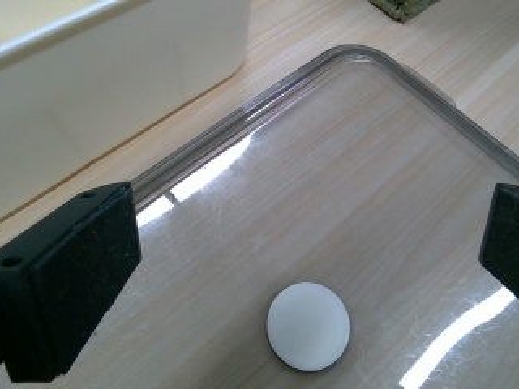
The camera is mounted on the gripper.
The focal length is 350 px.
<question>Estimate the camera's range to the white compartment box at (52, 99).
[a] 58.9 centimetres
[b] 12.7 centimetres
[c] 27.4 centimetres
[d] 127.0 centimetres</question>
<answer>[b]</answer>
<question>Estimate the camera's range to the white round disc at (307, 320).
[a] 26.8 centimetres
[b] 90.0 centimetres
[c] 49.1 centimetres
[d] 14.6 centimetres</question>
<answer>[d]</answer>
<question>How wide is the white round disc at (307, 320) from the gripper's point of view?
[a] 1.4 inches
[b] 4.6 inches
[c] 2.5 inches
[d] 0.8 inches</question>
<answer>[a]</answer>
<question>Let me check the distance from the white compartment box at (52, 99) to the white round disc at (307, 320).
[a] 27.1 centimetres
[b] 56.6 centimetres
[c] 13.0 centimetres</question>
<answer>[c]</answer>
